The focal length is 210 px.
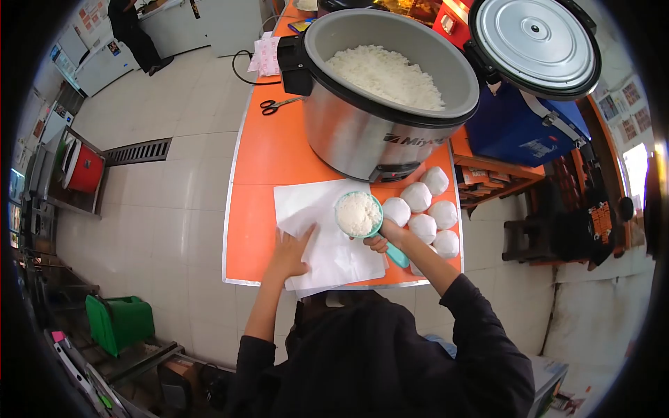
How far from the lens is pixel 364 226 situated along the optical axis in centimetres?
40.9

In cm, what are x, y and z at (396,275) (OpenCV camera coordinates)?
(15.4, 17.9, 51.8)

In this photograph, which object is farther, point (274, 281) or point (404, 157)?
point (404, 157)

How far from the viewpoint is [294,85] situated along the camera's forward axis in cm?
31.0

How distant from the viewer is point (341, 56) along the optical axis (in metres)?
0.443

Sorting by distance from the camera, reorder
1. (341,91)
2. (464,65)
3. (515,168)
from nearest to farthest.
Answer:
1. (341,91)
2. (464,65)
3. (515,168)

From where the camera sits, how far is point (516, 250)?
4.556 feet

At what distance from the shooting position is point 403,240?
0.421m

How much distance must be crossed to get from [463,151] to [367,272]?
53.9cm

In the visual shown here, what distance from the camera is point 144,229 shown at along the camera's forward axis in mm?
1303

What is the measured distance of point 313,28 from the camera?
292mm

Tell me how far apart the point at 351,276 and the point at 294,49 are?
50.6 centimetres

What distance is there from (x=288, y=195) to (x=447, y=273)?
1.373 ft

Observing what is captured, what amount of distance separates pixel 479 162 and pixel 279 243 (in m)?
0.741

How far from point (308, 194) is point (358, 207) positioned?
183 millimetres

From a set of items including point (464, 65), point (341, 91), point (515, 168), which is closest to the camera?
point (341, 91)

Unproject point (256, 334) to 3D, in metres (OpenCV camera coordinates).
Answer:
(-0.153, 0.240, 0.329)

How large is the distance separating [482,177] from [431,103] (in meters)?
0.564

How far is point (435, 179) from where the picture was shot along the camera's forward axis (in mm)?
546

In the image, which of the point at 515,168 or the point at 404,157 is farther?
the point at 515,168

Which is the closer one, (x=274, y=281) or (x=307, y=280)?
(x=274, y=281)

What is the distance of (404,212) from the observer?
511mm

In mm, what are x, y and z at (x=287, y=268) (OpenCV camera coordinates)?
(-103, 128, 420)
